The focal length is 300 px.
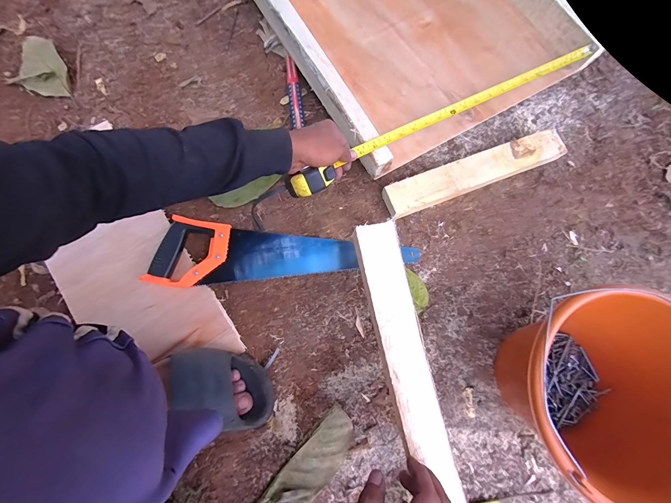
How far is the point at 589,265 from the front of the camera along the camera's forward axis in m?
0.540

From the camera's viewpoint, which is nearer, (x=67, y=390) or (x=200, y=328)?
(x=67, y=390)

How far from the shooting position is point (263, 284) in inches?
20.29

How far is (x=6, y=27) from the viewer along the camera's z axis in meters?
0.680

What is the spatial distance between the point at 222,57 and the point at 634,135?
2.865ft

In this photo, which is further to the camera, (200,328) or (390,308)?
(200,328)

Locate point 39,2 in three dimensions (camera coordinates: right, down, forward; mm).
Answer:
(-684, -574, 687)

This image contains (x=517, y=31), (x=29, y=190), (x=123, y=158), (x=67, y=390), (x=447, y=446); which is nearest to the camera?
(x=67, y=390)

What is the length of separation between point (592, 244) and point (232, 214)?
0.668m

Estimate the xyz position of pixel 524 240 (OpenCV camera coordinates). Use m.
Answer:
(0.352, -0.021, 0.552)

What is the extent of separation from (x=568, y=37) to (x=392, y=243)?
58.1cm

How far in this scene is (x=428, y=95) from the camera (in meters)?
0.567

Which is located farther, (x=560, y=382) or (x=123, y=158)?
(x=560, y=382)

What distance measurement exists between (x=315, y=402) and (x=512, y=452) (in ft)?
1.050

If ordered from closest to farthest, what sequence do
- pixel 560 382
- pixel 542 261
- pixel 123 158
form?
pixel 123 158
pixel 560 382
pixel 542 261

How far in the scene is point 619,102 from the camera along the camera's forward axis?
626mm

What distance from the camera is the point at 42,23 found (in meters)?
0.674

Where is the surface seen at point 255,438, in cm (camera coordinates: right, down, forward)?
(-12.5, 29.4, 46.6)

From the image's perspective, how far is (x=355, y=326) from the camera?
50.6 cm

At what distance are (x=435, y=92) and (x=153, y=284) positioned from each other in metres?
0.618

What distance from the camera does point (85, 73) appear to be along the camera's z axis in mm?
613

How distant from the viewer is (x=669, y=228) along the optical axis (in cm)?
56.5

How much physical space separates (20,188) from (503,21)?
2.646 ft
